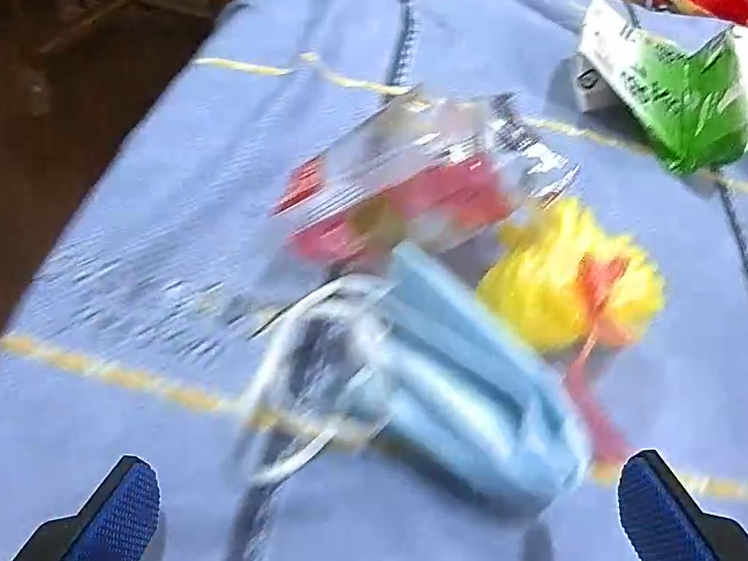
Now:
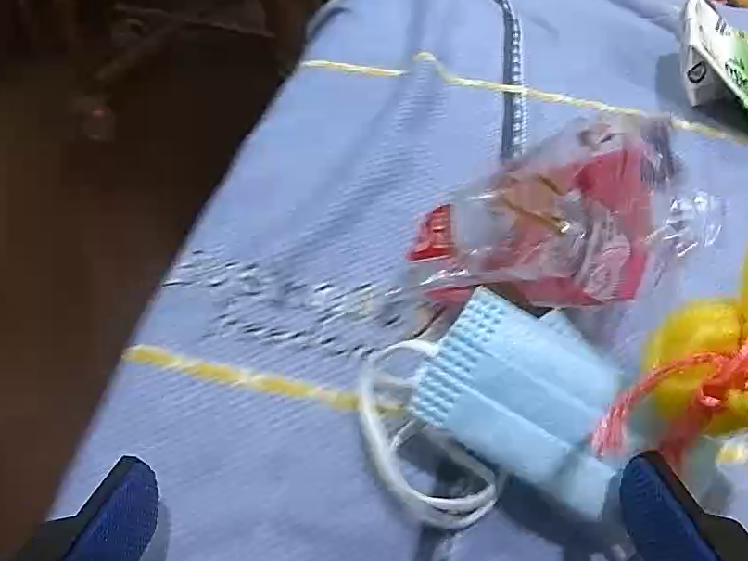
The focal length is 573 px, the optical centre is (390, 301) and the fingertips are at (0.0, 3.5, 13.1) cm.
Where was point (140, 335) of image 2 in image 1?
[12, 325]
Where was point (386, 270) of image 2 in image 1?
[236, 269]
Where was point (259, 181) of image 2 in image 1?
[135, 176]
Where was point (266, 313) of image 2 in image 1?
[122, 307]
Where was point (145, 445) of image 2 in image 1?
[7, 430]
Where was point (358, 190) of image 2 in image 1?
[221, 190]
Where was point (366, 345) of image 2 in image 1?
[208, 341]
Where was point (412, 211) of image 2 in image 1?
[268, 212]
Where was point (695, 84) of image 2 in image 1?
[586, 90]
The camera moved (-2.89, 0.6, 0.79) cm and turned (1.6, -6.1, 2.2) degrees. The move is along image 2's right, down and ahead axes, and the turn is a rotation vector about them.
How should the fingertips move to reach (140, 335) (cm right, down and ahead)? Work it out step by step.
In image 1: (12, 325)
Lens distortion: too large to triangulate
Estimated depth ≈ 16.0 cm
Right of the camera ≈ -7.5 cm
Down from the camera ≈ 1.0 cm
From the fingertips = (right, down, depth) - fingertips = (-7.5, 1.0, 16.0) - (0.0, 3.5, 13.1) = (-7.5, -2.5, 2.9) cm
Between the fingers? no
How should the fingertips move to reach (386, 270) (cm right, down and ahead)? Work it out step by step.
In image 1: (236, 269)
Lens distortion: small
Corrected for the turn = (236, 269) rotated by (-1.6, 6.1, -2.2) degrees = (299, 290)
Shift in x = 299 - 386 = -87 px
Pixels from centre = 299 - 390 = -91 px
Depth = (focal length * move right - pixels from centre * move ahead) / shift = (573 * (-2.89) - (-91) * 0.79) / (-87) = (-1655.97 - (-71.89)) / (-87) = -1584.08 / (-87) = 18.2 cm
Right of the camera = (x - centre x) * depth / focal length = (386 - 390) * 18.2 / 573 = -0.1 cm
Down from the camera = (y - centre y) * depth / focal length = (270 - 301) * 18.2 / 573 = -1.0 cm
From the fingertips = (right, down, depth) - fingertips = (-0.1, -1.0, 18.2) - (0.0, 3.5, 13.1) = (-0.1, -4.5, 5.1) cm
Between the fingers? no
